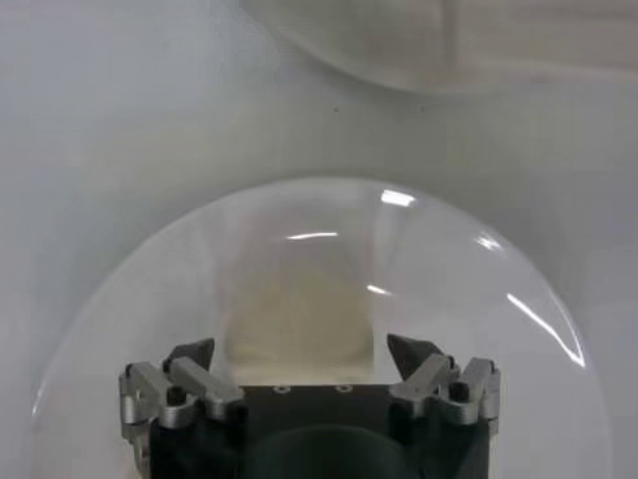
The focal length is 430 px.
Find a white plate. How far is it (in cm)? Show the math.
Pixel: (322, 262)
Edges: (72, 328), (574, 328)
Span in the image = 574 - 72 = 502 px
True span ≈ 26.9 cm
Distance = focal length × true span / span in the image = 430 × 26.9 / 502 = 23.0 cm
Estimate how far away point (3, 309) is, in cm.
23.6
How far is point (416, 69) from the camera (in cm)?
24.7
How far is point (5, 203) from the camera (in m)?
0.24
